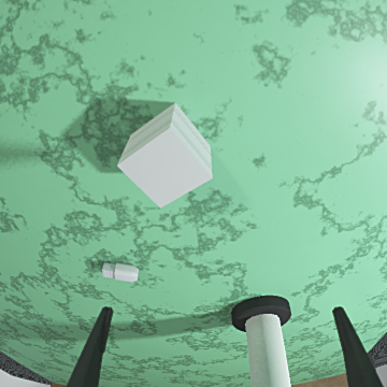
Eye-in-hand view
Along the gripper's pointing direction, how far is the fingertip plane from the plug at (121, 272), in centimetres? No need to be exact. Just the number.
12
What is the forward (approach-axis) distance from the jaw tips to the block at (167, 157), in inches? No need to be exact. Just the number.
4
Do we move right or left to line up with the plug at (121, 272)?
left
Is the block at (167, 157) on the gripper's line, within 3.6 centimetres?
No
